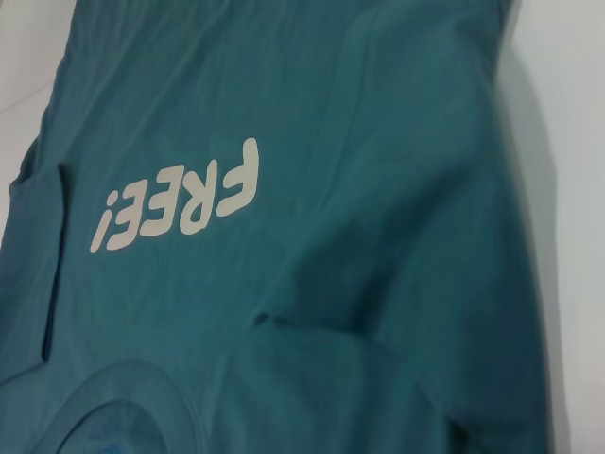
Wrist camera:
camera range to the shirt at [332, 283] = 250 millimetres
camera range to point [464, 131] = 241 millimetres
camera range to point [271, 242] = 314 millimetres
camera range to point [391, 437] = 223 millimetres
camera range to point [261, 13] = 410 millimetres
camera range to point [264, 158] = 346 millimetres
